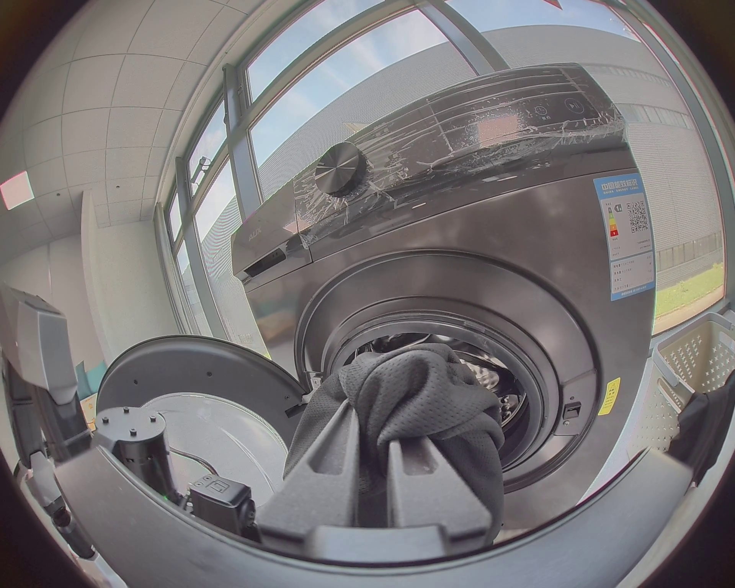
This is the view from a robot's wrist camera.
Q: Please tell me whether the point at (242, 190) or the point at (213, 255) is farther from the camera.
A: Between the point at (213, 255) and the point at (242, 190), the one that lies farther from the camera is the point at (213, 255).
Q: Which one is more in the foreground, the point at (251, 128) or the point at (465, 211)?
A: Between the point at (251, 128) and the point at (465, 211), the lens is nearest to the point at (465, 211).
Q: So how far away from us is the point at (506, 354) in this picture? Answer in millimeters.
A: The point at (506, 354) appears at a camera distance of 171 mm.
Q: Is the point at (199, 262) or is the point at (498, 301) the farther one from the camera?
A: Comparing how far the point at (199, 262) and the point at (498, 301) are from the camera, the farther is the point at (199, 262).
